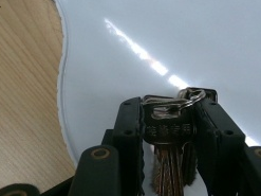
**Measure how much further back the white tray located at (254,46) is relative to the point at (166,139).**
0.029 meters

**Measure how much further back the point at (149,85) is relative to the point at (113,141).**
0.052 meters

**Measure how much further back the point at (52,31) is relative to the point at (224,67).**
0.023 meters

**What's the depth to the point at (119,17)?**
0.132 meters

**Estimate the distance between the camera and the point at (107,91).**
0.129 meters

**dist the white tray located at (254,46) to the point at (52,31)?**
0.120 meters

